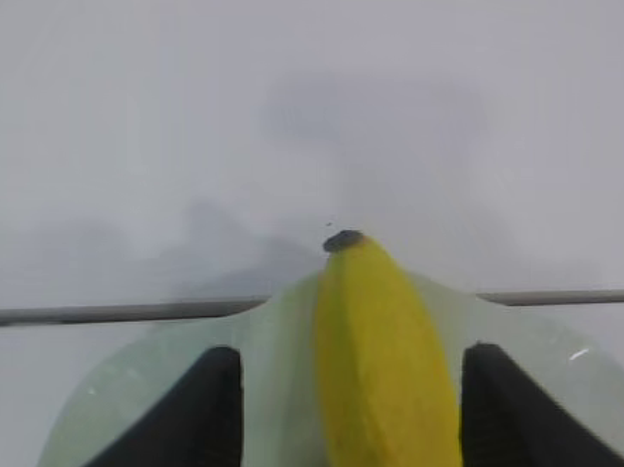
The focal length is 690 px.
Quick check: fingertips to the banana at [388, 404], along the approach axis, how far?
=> 4.1 centimeters ahead.
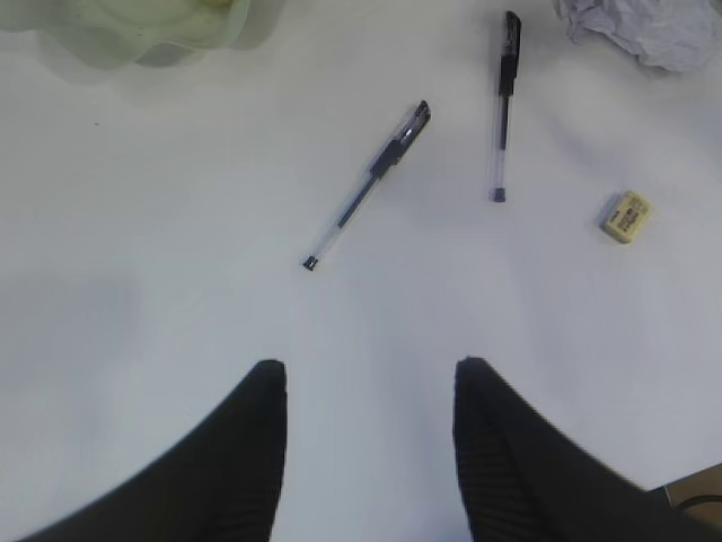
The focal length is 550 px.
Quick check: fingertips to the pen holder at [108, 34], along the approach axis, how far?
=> 33.1 centimeters ahead.
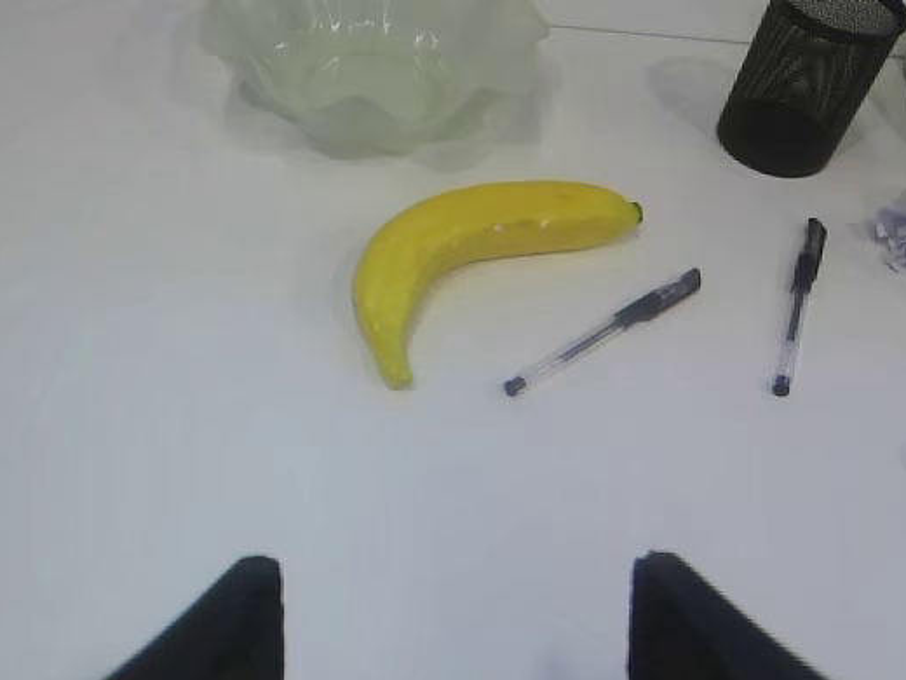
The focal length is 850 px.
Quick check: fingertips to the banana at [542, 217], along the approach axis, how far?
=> 38.2 centimeters ahead.
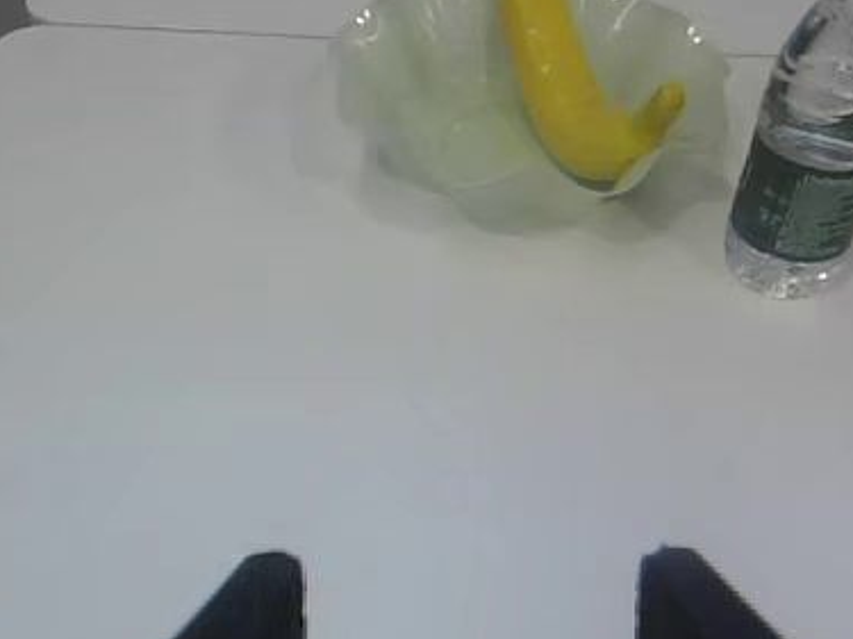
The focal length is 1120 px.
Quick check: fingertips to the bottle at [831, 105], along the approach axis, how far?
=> 39.0 centimeters ahead.
